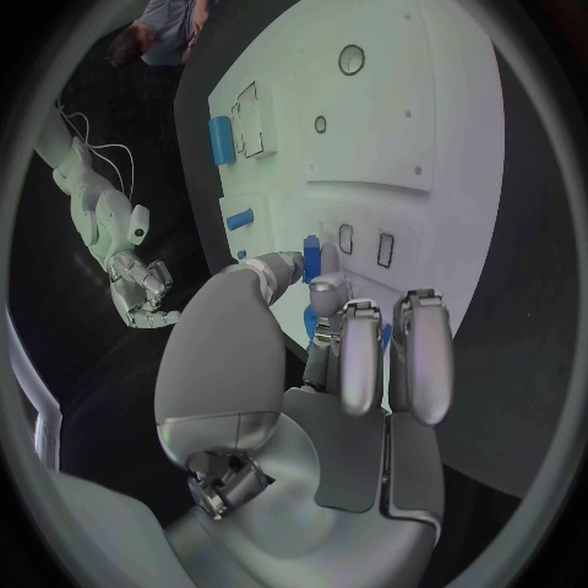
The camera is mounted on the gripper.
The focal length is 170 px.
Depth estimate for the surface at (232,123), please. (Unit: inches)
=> 7.0 inches
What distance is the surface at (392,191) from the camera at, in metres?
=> 0.105 metres
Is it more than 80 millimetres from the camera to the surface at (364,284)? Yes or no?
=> Yes
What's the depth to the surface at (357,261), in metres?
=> 0.144 metres
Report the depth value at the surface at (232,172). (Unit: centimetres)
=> 22.5 centimetres
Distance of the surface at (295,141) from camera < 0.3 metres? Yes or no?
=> Yes
